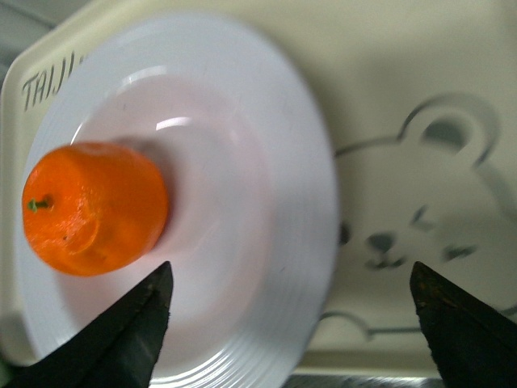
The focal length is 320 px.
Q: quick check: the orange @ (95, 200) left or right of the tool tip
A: left
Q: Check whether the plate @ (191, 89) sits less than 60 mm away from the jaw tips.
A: no
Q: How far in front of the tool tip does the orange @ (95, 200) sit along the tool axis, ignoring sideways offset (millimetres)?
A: roughly 55 mm
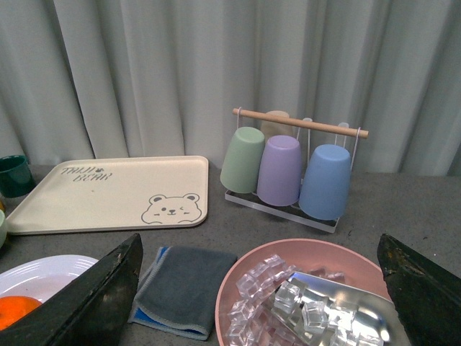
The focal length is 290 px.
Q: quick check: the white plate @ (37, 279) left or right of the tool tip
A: left
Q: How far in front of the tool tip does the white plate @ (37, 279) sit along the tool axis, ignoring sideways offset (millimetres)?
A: roughly 201 mm
